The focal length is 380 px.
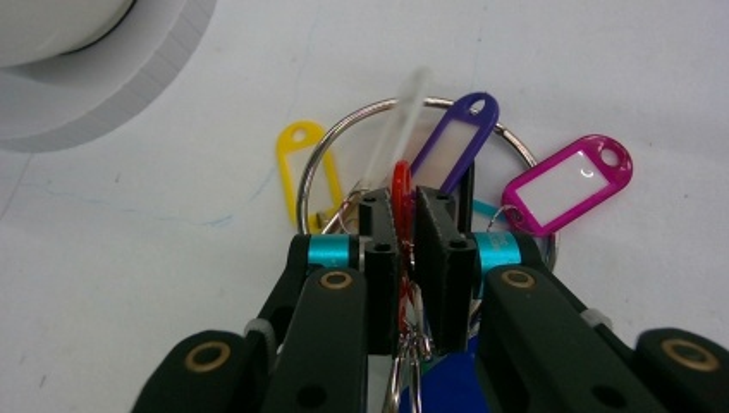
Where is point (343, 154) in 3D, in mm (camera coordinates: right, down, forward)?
(-9, -21, 151)

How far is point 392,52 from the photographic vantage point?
0.157 metres

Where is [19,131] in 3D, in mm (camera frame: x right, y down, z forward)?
(-158, -34, 170)

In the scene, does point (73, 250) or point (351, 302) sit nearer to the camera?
point (351, 302)

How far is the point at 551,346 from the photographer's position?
0.168ft

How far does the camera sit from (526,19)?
14.9 centimetres

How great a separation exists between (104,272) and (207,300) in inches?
2.04

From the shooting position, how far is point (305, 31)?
6.59 inches

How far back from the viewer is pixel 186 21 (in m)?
0.170

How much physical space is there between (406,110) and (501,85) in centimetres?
4.1

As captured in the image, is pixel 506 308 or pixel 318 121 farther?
pixel 318 121

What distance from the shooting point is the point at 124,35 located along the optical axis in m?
0.169

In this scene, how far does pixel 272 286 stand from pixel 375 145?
0.067 metres

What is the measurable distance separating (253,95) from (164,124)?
45 mm

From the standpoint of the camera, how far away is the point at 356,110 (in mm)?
143

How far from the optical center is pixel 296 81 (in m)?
0.162

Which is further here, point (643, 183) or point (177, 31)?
point (177, 31)

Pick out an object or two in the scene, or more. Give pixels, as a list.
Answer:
- metal ring (305, 183)
